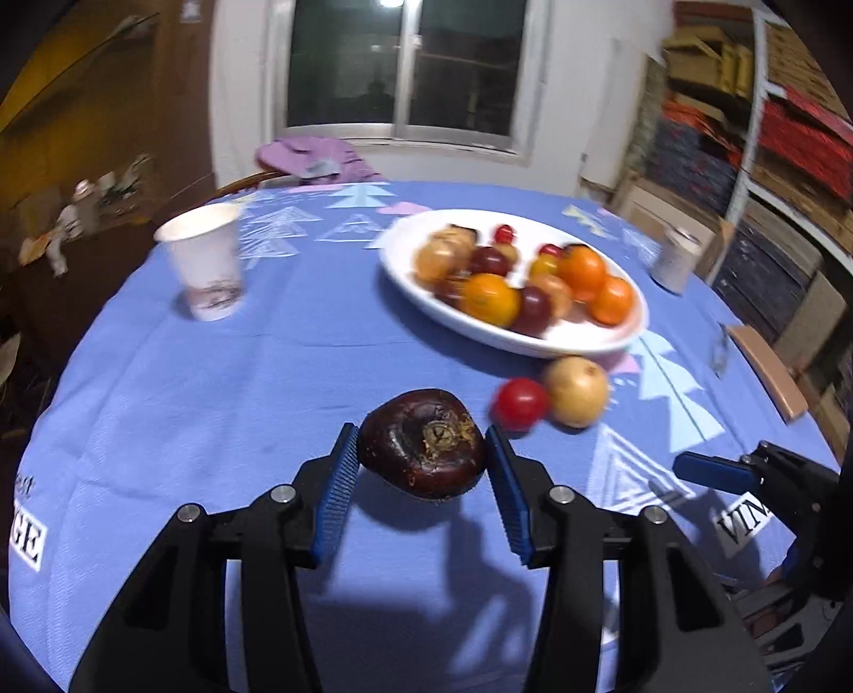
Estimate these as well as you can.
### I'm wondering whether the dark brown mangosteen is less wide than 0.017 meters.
no

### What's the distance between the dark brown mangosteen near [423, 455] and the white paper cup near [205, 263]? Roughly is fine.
0.21 meters

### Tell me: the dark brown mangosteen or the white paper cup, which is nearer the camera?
the dark brown mangosteen

